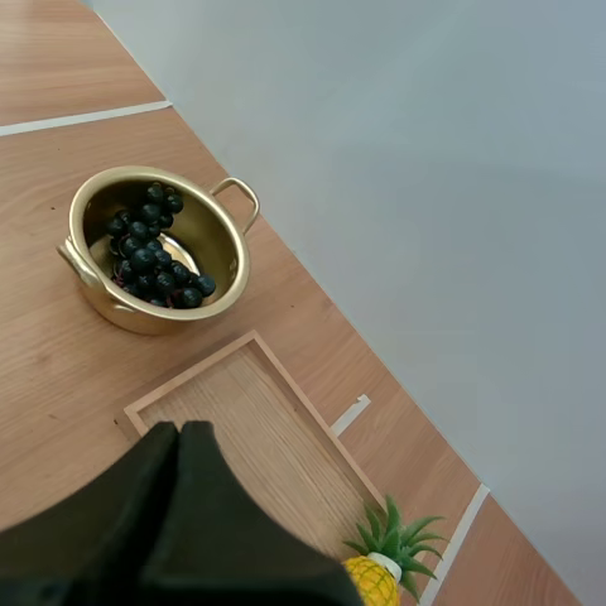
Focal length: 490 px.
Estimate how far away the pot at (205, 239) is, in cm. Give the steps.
True size ≈ 15.8 cm
Edges: (145, 334), (165, 172)
Size in pixels = sqrt((165 - 145)^2 + (334 - 172)^2) = 163 px
Depth = focal length * true size / size in pixels = 490 * 15.8 / 163 = 47.5 cm
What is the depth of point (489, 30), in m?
0.382
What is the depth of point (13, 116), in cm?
51.6
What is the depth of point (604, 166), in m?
0.367
